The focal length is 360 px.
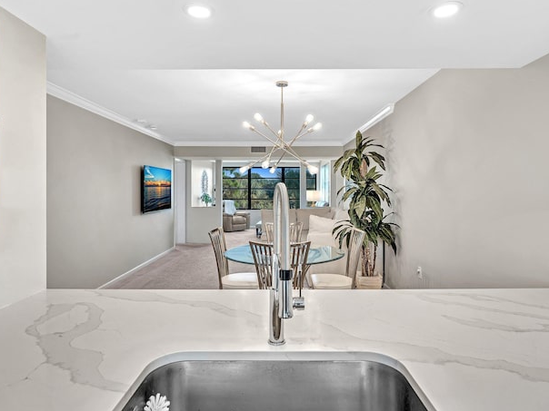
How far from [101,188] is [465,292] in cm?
446

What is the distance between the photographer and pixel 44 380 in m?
0.79

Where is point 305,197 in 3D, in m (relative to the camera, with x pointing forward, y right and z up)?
(9.68, 0.86, 0.22)

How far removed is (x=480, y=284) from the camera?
251cm

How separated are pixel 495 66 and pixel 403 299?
64.8 inches

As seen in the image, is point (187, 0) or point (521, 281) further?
point (521, 281)

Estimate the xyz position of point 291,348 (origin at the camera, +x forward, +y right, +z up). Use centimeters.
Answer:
(95, 5, -38)

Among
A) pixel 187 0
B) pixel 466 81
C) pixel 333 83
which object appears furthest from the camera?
pixel 333 83

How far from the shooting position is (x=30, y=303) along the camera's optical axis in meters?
1.37

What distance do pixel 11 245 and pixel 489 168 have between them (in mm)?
2715

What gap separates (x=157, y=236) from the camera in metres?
6.78

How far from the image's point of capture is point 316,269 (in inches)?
174

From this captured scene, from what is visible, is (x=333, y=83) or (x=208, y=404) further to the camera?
(x=333, y=83)

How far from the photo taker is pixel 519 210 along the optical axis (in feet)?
6.85

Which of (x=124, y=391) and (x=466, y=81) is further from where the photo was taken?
(x=466, y=81)

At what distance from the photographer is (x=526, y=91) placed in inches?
81.6

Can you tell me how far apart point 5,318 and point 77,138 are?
137 inches

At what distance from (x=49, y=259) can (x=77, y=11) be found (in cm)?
289

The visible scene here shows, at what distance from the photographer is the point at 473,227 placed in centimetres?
261

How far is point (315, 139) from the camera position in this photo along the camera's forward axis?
731 centimetres

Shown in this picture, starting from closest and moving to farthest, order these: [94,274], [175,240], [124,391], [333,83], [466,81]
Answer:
[124,391]
[466,81]
[333,83]
[94,274]
[175,240]

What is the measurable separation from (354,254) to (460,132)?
4.89 ft

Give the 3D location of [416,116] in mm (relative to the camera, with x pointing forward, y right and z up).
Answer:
(3689, 1481, 927)
